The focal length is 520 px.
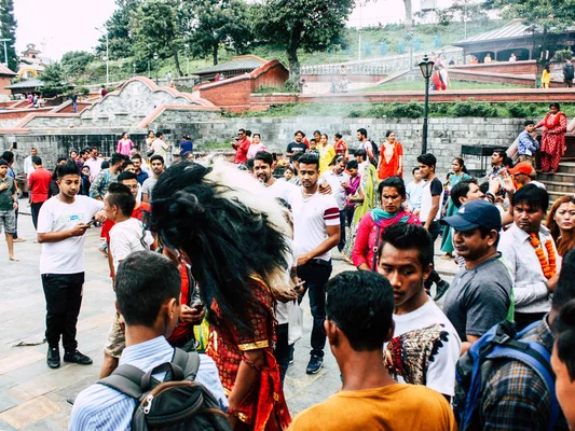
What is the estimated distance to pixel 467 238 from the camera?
2.98 meters

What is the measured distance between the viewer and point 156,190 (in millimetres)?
2651

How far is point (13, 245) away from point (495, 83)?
2407cm

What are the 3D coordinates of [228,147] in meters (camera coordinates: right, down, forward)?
(-2.70, -3.13, 23.71)

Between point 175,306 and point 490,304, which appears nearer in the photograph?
point 175,306

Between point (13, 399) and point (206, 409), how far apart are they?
3744 millimetres

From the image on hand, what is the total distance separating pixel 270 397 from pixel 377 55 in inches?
1944

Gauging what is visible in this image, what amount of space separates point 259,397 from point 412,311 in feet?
2.93

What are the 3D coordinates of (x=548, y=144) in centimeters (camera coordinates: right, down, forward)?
(608, -165, 1189)

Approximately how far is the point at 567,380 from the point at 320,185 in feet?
13.7

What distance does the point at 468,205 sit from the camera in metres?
3.05

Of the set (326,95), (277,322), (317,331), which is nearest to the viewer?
(277,322)

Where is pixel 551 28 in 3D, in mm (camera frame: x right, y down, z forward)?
(14843, -10511, 28654)

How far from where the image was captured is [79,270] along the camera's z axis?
5.27 meters

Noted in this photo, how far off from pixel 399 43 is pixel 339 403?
1956 inches

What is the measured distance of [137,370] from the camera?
6.05 ft

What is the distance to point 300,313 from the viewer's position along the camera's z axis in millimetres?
3598

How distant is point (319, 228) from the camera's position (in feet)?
16.3

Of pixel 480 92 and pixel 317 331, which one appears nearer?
pixel 317 331

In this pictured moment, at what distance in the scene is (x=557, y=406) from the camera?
5.56 feet

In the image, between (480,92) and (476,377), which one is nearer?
(476,377)

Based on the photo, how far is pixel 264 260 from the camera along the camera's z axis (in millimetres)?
2602

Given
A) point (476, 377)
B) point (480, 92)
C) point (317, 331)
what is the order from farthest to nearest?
point (480, 92) > point (317, 331) > point (476, 377)
